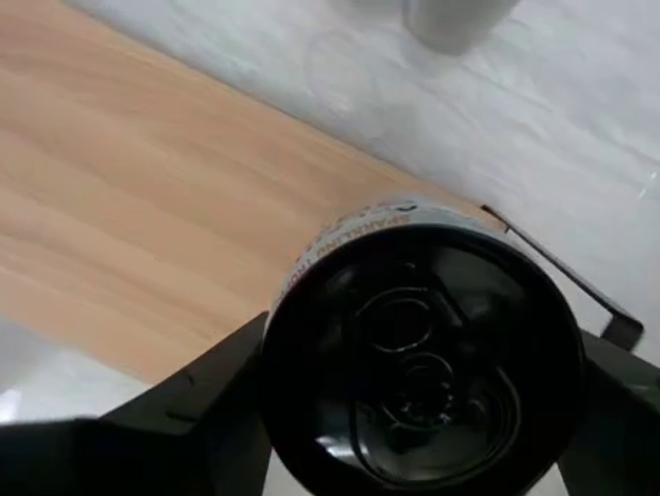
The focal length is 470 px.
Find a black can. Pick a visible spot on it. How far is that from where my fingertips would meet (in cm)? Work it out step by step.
Where the fingertips would meet: pixel (418, 335), depth ≈ 10.9 cm
Black can: pixel (423, 355), depth ≈ 8.4 cm
Forward = object depth − fingertip depth = 8.4 − 10.9 = -2.5 cm
Right of the fingertips ≈ -0.1 cm
Down from the fingertips ≈ -0.1 cm
Distance = √(forward² + right² + down²) = √((-2.5)² + (-0.1)² + (-0.1)²) = 2.5 cm
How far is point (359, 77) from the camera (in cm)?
29.0
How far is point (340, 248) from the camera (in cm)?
8.2
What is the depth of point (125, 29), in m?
0.288
